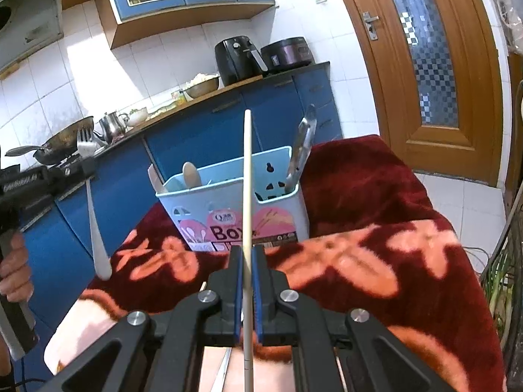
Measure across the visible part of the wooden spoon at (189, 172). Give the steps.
Real size: about 3.3 cm
Endpoints: (187, 162), (194, 187)
Apparent size = sqrt((194 - 187)^2 + (187 - 162)^2) = 26 px
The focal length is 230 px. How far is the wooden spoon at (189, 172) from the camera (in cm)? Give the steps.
Distance from the camera = focal length * real size / apparent size = 230 * 3.3 / 26 = 29.2 cm
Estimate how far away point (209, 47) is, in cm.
130.3
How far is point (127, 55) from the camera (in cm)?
100.7
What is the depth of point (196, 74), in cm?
129.1
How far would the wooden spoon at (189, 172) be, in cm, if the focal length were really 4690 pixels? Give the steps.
Distance from the camera = focal length * real size / apparent size = 4690 * 3.3 / 26 = 595.3 cm
